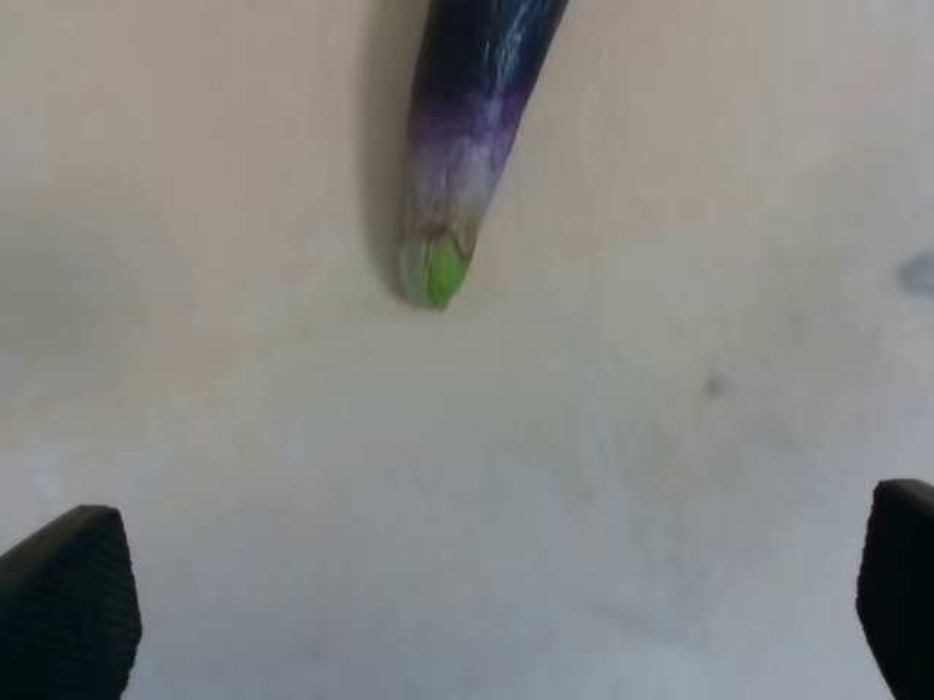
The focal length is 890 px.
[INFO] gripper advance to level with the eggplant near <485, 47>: 0.200m
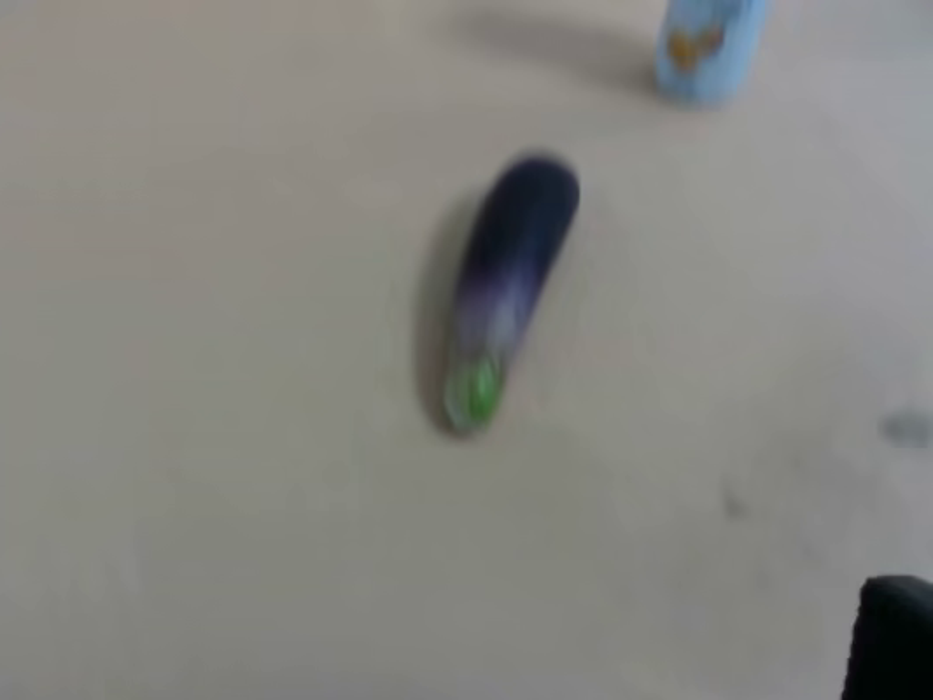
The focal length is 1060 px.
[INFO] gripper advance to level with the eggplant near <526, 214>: 0.351m
